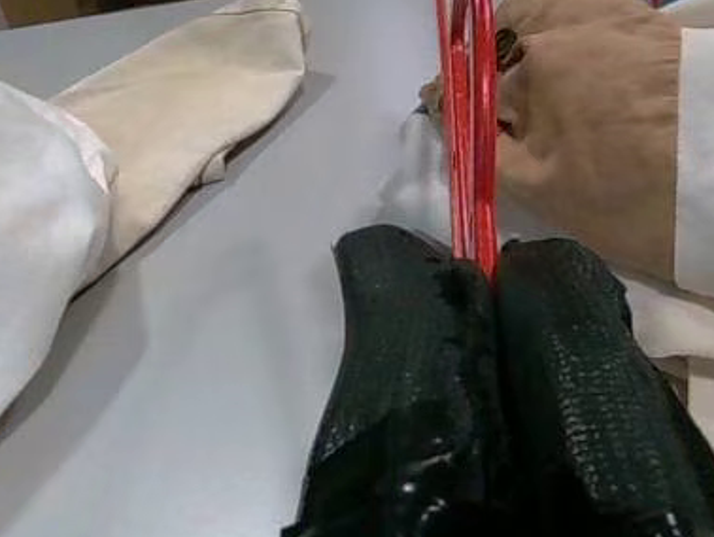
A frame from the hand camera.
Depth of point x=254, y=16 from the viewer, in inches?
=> 17.2
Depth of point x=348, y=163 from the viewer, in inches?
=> 13.9
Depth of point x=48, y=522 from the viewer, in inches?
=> 8.4
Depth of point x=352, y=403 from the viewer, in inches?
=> 2.6
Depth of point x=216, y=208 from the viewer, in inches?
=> 13.4
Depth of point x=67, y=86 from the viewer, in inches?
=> 20.7
